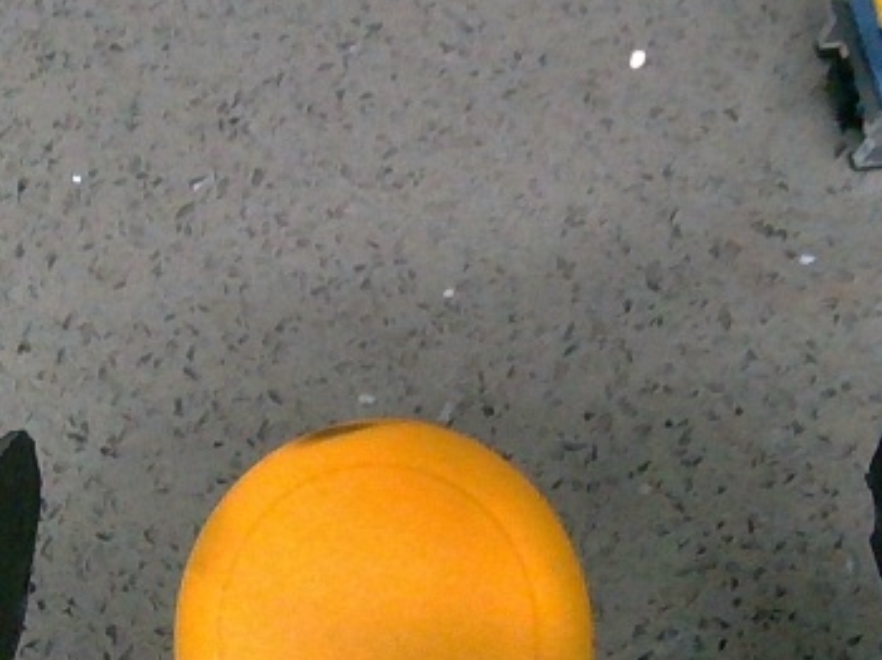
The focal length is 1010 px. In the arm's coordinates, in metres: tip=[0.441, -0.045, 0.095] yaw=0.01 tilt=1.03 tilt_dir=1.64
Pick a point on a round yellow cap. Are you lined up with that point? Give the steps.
Round yellow cap: pixel (381, 628)
Where the gripper would land, going straight down: (432, 455)
Error right in the picture ~ -0.005 m
Error up in the picture ~ -0.018 m
Picture right, in the arm's axes = (cos(yaw), sin(yaw)) = (cos(0.01), sin(0.01)) = (1.000, 0.010)
Picture up, in the arm's axes = (-sin(yaw), cos(yaw)) = (-0.010, 1.000)
Move = error right * picture right + error up * picture up = -0.005 * (1.000, 0.010) + (-0.018) * (-0.010, 1.000) = (-0.005, -0.018) m
New position = tip + move = (0.441, -0.045) + (-0.005, -0.018) = (0.436, -0.063) m
Distance to move = sqrt((-0.005)**2 + (-0.018)**2) = 0.019 m
Lined up (within 0.02 m)? 0.019 < 0.02, so yes
